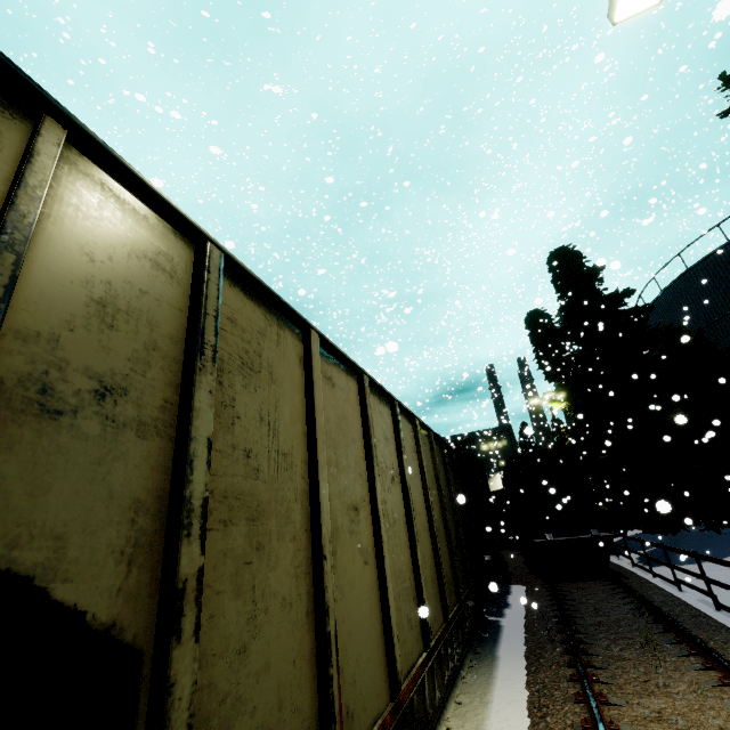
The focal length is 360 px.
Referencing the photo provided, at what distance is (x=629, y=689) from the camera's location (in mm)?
5707

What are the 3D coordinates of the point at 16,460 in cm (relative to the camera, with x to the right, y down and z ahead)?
(-102, 28, 107)

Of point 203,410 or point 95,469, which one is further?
point 203,410

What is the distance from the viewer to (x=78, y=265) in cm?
138

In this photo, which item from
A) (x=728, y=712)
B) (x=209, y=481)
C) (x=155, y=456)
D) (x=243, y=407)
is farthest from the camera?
(x=728, y=712)

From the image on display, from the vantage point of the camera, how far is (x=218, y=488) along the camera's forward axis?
177cm

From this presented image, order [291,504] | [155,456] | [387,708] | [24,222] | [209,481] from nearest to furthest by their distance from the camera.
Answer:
[24,222]
[155,456]
[209,481]
[291,504]
[387,708]

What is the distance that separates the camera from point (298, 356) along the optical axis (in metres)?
2.86

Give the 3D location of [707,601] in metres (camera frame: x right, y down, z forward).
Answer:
(9.41, 6.49, 10.02)

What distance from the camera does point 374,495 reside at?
3504mm

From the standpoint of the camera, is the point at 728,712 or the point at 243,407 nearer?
the point at 243,407

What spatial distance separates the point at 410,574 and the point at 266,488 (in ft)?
9.09

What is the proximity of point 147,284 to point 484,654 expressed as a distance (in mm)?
9543

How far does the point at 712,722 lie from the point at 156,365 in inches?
303

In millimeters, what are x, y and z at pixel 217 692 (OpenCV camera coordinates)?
(-604, 1342, 1493)

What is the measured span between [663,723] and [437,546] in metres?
3.57

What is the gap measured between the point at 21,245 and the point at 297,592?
2.09 meters

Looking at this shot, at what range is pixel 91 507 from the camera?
1226 millimetres

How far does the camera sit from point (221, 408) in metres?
1.92

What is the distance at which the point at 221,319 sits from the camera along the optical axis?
6.88 feet

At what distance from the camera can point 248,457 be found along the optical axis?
6.63ft

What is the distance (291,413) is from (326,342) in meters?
0.92

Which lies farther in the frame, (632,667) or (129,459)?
(632,667)
